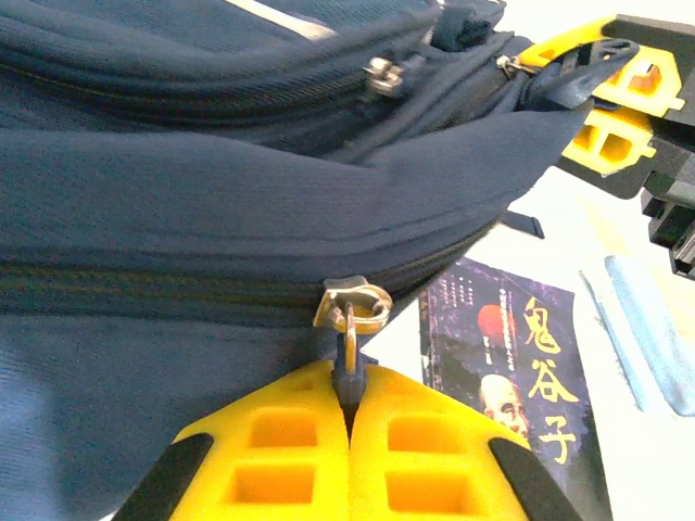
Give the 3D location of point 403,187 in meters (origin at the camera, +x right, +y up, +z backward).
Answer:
(0.012, 0.015, -0.087)

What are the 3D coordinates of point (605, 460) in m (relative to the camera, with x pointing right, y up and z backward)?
(0.208, -0.162, -0.337)

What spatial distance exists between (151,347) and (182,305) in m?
0.012

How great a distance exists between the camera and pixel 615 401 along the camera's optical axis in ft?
1.270

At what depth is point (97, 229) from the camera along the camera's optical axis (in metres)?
0.071

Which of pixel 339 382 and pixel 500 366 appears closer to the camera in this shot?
pixel 339 382

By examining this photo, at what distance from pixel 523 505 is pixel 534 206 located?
501mm

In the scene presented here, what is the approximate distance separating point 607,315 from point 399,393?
0.446 m

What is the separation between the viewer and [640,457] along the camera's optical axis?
36.3 cm

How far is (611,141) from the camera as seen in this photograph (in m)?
0.168

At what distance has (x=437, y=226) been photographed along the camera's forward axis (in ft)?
0.297

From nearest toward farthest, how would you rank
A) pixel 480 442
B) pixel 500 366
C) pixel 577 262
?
pixel 480 442 → pixel 500 366 → pixel 577 262

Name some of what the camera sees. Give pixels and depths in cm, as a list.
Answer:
- metal zipper slider (353, 304): 8.1 cm

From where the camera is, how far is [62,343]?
83 millimetres

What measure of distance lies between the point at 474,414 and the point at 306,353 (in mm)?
40

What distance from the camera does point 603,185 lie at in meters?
0.170

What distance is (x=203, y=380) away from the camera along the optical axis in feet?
0.300

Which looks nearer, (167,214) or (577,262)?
(167,214)
